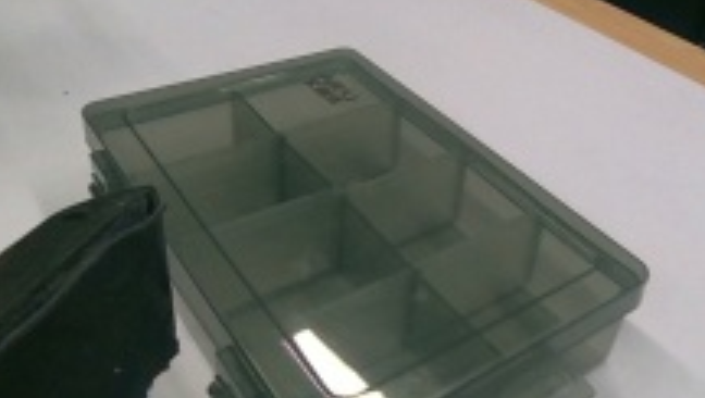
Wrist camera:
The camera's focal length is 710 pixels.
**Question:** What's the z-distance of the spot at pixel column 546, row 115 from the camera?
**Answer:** approx. 41.1 cm

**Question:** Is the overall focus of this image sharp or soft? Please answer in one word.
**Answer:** Soft

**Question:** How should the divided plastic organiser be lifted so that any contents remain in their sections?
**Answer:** It should be kept level and held firmly by its sides, with the lid securely closed.

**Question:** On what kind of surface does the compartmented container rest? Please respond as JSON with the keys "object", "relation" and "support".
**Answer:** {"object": "compartmented container", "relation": "on", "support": "white tabletop"}

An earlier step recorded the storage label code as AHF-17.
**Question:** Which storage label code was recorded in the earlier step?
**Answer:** The storage label code recorded in the earlier step was AHF-17.

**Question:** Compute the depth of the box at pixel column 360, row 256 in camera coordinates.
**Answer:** approx. 27.4 cm

